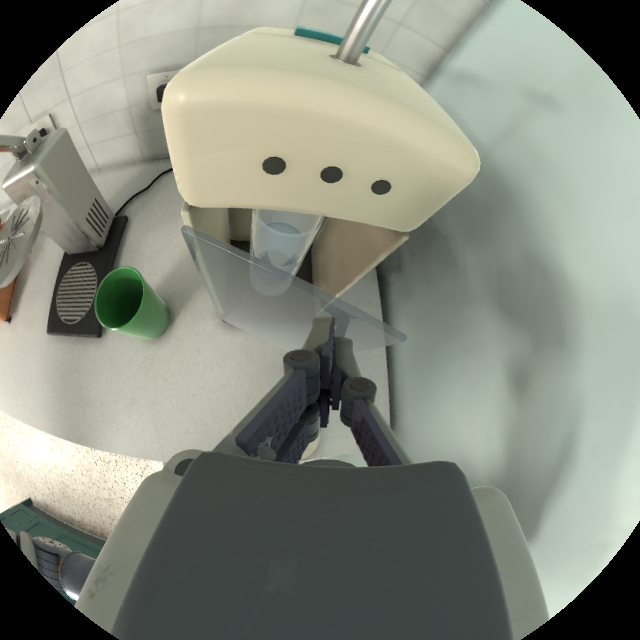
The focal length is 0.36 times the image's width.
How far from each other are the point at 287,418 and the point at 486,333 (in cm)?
25.1

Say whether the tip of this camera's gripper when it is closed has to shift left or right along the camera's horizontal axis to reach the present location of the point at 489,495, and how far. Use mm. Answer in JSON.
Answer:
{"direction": "right", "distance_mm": 27}

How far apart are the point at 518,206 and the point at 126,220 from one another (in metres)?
0.609

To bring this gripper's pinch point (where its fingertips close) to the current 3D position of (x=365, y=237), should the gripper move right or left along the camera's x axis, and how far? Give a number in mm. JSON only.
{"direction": "right", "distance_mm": 35}

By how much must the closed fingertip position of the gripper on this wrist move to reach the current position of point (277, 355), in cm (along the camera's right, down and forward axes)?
(-7.3, 3.1, 21.6)

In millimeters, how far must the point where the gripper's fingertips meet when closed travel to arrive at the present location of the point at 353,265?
125

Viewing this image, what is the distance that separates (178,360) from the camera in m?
0.297

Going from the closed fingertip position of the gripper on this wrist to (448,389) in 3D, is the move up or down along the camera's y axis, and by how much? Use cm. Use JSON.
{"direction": "down", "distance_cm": 7.1}

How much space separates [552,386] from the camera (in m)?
0.128

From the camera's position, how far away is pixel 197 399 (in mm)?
293

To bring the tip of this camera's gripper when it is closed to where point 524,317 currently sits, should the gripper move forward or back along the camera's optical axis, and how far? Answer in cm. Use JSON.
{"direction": "forward", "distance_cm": 3.6}

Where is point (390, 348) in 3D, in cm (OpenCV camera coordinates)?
(13.2, 5.3, 41.0)

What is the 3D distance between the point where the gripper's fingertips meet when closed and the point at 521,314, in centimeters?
20.7

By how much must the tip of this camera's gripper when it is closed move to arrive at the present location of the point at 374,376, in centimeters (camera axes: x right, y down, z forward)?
(9.0, 7.6, 25.6)

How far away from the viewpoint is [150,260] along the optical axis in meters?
0.311

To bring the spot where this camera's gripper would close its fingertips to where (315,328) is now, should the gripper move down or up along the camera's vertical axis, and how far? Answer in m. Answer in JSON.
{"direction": "up", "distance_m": 0.020}

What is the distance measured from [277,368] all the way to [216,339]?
10.5 cm

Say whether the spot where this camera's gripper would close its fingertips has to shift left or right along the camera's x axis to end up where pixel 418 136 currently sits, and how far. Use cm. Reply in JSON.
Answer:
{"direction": "right", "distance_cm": 3.2}

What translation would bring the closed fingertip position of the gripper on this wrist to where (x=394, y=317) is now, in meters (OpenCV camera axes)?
(0.129, -0.029, 0.270)

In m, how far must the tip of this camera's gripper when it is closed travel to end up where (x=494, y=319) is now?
0.206
